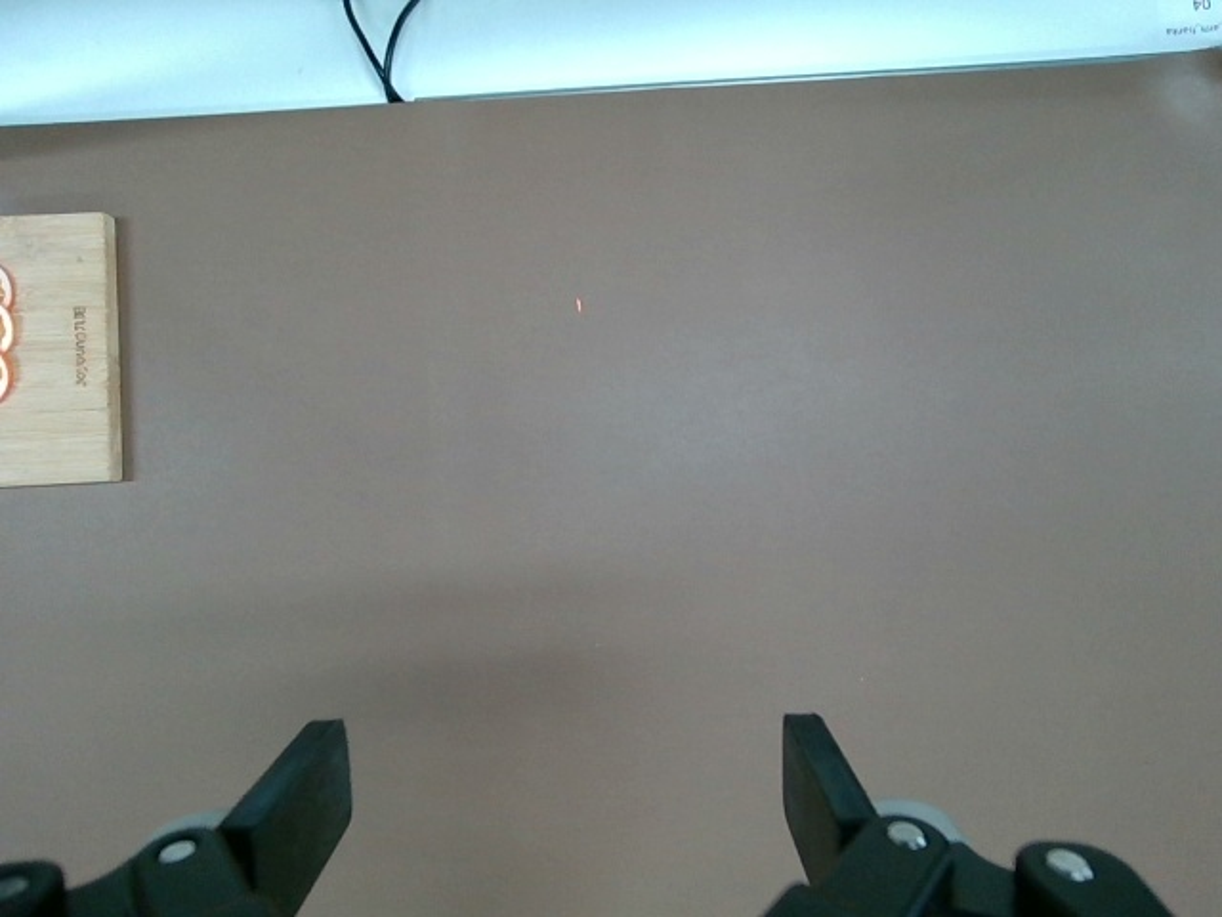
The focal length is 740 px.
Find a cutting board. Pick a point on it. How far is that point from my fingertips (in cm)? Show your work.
Where the fingertips would meet: at (567, 730), depth ≈ 16.4 cm
Cutting board: at (58, 344), depth ≈ 64.1 cm
Ahead = object depth − fingertip depth = 64.1 − 16.4 = 47.7 cm
Right of the fingertips ≈ -47.7 cm
Down from the fingertips ≈ -16.2 cm
Straight-line distance = √(ahead² + right² + down²) = √(47.7² + (-47.7)² + (-16.2)²) = 69.4 cm
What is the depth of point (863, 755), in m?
0.644
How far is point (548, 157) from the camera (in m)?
0.661
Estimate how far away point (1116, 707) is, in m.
0.644
